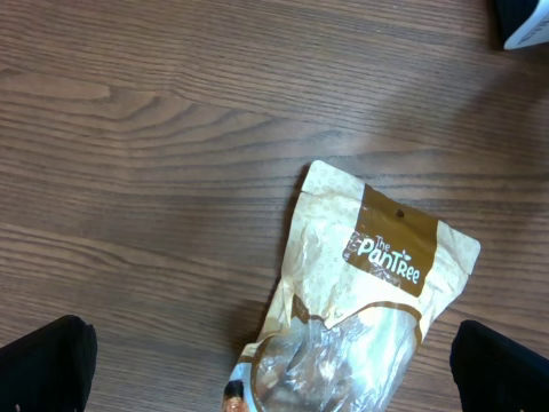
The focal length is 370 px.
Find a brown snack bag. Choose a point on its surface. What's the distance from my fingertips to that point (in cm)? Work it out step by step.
Where the fingertips would meet: pixel (263, 338), depth ≈ 9.5 cm
Brown snack bag: pixel (378, 261), depth ≈ 26.0 cm
Ahead = object depth - fingertip depth = 26.0 - 9.5 = 16.5 cm
Right of the fingertips ≈ 7.9 cm
Down from the fingertips ≈ 0.4 cm
Straight-line distance = √(ahead² + right² + down²) = √(16.5² + 7.9² + 0.4²) = 18.3 cm
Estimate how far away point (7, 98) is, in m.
0.30
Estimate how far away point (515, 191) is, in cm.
29.7
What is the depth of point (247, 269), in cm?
29.7
